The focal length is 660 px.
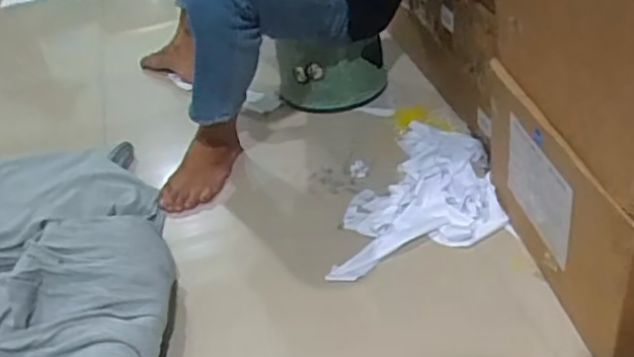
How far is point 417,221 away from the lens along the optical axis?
1.120 m

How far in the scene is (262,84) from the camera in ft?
5.440

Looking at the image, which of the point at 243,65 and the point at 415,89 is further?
the point at 415,89

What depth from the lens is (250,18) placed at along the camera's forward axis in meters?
1.004

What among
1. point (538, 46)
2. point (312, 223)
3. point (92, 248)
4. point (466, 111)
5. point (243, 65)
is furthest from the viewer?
point (466, 111)

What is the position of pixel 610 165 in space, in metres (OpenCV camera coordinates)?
(0.340, -0.015, 0.768)

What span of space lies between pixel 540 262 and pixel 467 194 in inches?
7.92

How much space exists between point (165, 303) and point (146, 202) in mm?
309

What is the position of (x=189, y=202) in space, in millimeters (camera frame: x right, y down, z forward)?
(-242, 45, 1260)

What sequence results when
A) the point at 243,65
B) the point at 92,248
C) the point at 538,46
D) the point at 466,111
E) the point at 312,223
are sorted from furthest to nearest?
the point at 466,111 > the point at 312,223 > the point at 243,65 > the point at 92,248 > the point at 538,46

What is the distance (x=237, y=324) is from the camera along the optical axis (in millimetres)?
1054

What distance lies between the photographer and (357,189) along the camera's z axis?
1.232 meters

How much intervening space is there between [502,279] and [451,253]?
0.301 ft

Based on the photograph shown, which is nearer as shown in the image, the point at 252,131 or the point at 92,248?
the point at 92,248

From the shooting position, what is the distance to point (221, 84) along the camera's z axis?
1.105 meters

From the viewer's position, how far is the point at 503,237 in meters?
1.083

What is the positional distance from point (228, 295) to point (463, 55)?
0.625m

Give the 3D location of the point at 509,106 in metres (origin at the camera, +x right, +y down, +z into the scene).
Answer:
(0.295, -0.109, 1.010)

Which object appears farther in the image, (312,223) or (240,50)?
(312,223)

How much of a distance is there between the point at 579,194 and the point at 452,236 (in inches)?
11.88

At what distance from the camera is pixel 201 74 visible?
107.7cm

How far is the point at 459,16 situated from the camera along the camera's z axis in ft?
3.911

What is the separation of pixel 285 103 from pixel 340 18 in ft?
0.940
